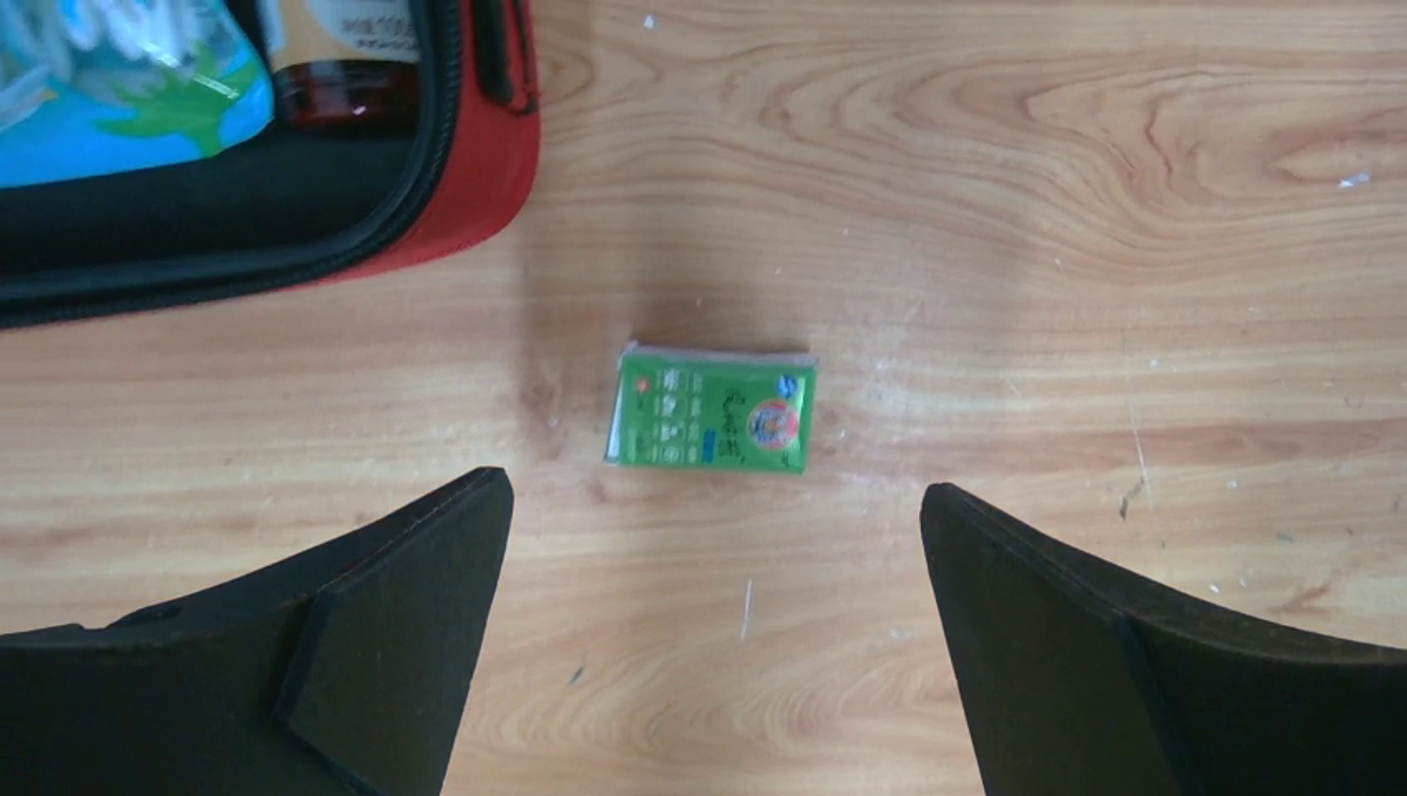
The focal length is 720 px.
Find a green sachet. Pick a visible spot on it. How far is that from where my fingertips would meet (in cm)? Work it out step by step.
Where the fingertips would meet: at (712, 495), depth ~ 14.9 cm
Green sachet: at (710, 407), depth ~ 20.6 cm
Ahead = object depth - fingertip depth = 20.6 - 14.9 = 5.7 cm
Right of the fingertips ~ -0.1 cm
Down from the fingertips ~ -1.8 cm
Total distance = sqrt(ahead**2 + right**2 + down**2) = sqrt(5.7**2 + (-0.1)**2 + (-1.8)**2) = 6.0 cm
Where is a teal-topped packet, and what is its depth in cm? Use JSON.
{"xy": [133, 78], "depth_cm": 16.0}
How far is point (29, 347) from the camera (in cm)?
20.8
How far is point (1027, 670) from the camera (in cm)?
9.9
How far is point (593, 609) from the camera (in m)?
0.242
